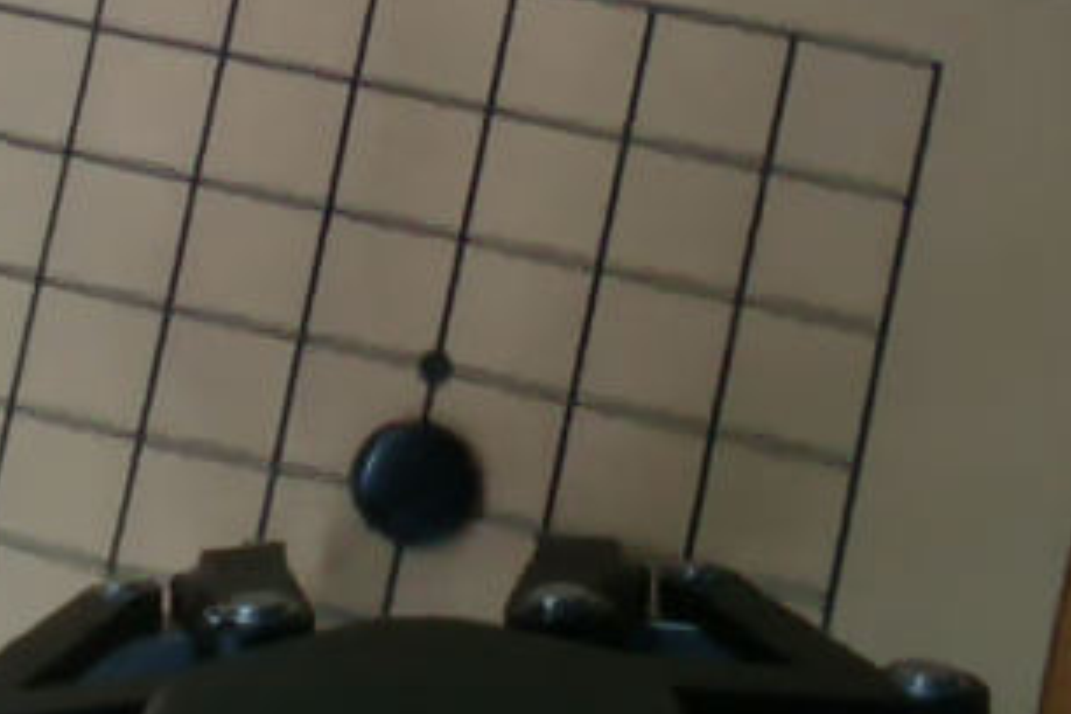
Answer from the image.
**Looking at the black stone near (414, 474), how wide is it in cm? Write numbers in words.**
Two centimetres.

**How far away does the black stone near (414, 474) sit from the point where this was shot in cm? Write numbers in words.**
Twenty-seven centimetres.

